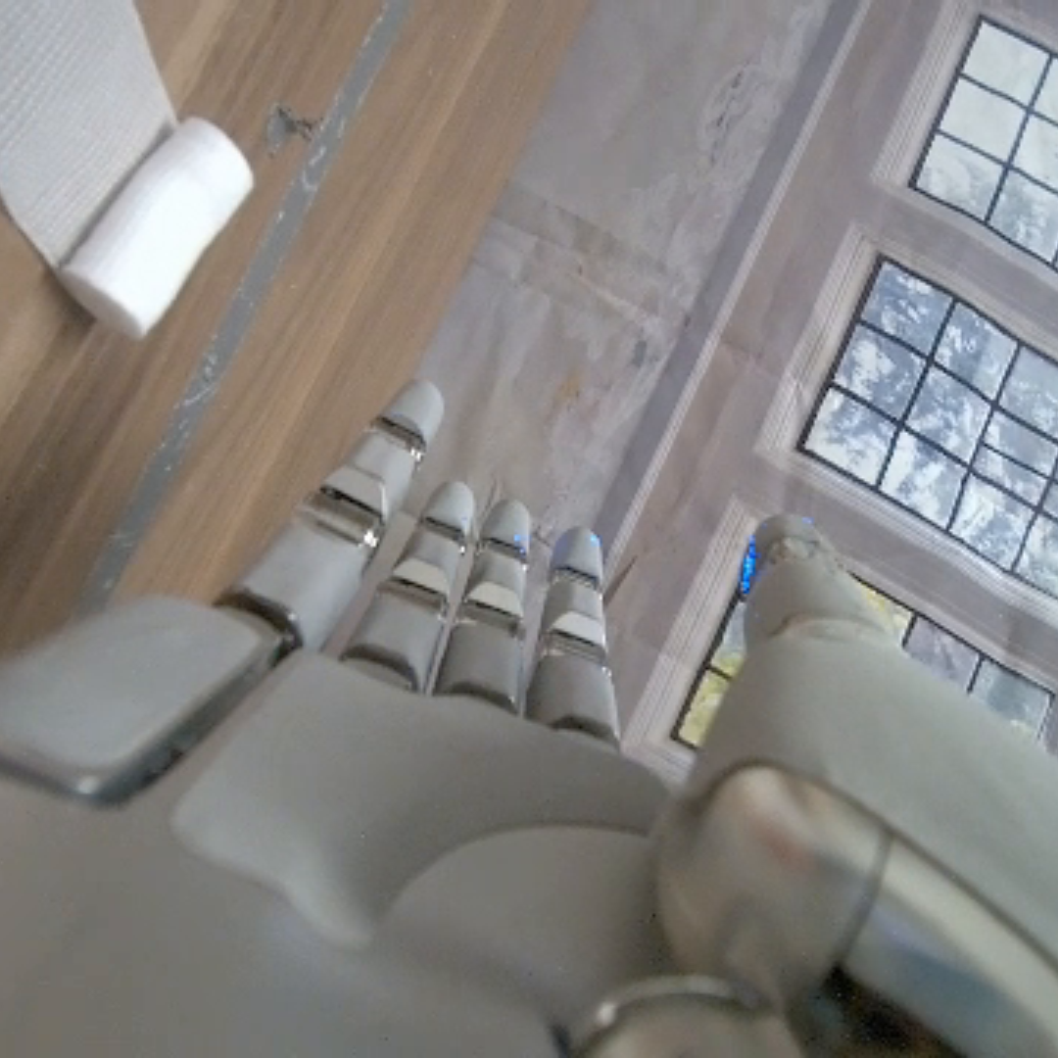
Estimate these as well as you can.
What length does the roll at (157,218) have?
(A) 57 millimetres (B) 117 millimetres

(A)

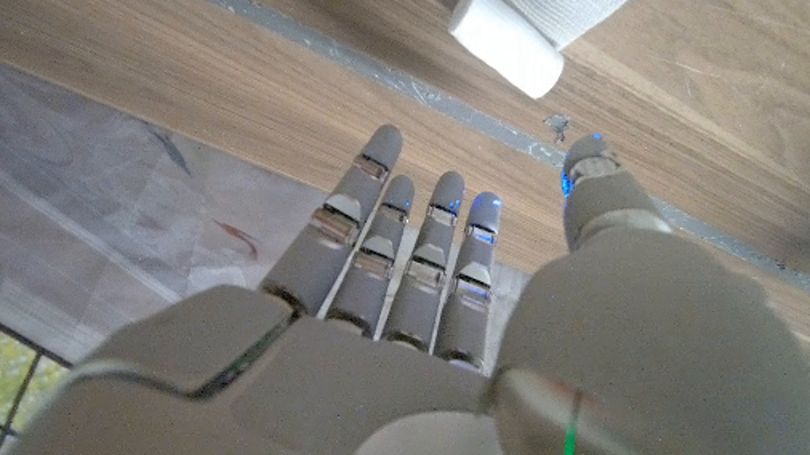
What length does the small roll at (509,39) have?
(A) 99 millimetres (B) 181 millimetres (C) 54 millimetres

(C)

